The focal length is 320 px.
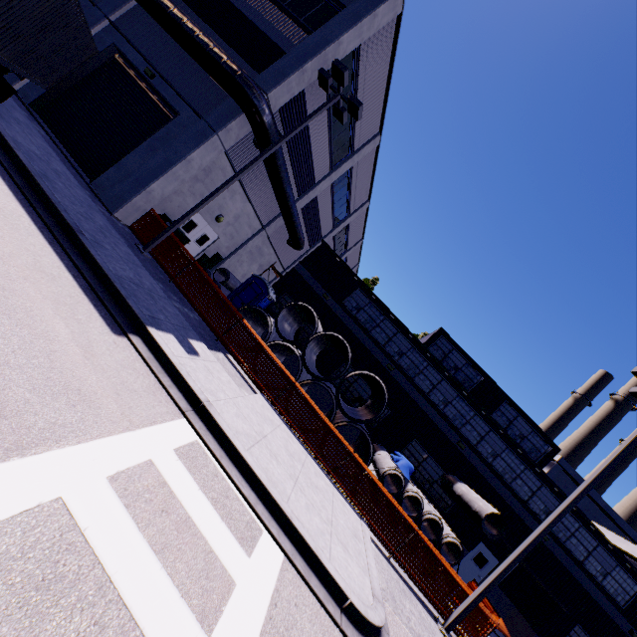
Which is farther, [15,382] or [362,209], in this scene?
[362,209]

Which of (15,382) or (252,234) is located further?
(252,234)

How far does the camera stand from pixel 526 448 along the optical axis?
2120 centimetres

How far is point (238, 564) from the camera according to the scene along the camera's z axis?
13.6 feet

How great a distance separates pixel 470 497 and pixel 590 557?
9187 mm

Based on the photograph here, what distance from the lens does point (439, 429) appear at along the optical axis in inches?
741

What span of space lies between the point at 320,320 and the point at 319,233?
33.2 feet

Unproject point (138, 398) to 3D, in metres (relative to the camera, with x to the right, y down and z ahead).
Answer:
(-2.82, 1.26, 5.00)

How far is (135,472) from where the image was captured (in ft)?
12.6

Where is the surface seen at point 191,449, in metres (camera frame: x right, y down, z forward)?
(-2.08, 2.14, 5.22)

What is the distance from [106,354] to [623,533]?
53.0 meters

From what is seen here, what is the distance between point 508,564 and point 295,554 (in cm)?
771

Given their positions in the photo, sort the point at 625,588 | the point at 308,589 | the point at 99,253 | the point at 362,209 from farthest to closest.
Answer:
the point at 362,209
the point at 625,588
the point at 99,253
the point at 308,589

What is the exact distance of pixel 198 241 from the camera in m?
17.2

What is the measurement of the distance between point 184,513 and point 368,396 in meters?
16.4

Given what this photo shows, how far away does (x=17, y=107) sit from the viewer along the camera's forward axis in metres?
11.1

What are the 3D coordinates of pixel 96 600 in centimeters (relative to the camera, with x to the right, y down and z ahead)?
(-174, 221, 250)

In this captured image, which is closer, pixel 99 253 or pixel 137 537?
pixel 137 537

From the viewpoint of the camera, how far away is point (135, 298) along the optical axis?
7.32 m

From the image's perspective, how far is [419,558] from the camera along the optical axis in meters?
9.91

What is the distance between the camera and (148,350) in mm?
6371

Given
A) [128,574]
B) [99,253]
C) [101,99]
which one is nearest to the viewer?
[128,574]

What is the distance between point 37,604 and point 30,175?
8.90 meters
